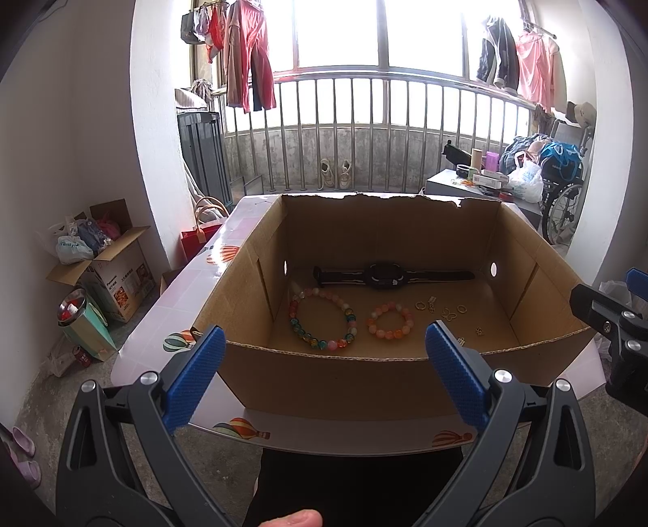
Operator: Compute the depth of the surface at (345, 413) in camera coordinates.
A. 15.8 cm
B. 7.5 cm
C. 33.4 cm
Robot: A
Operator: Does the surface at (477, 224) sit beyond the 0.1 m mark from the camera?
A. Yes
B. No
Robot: A
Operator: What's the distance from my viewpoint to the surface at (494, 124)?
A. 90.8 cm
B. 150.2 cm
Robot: B
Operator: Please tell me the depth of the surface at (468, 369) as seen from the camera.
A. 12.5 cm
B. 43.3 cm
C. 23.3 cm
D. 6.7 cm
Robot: D
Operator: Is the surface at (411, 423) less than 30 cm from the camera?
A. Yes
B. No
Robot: A
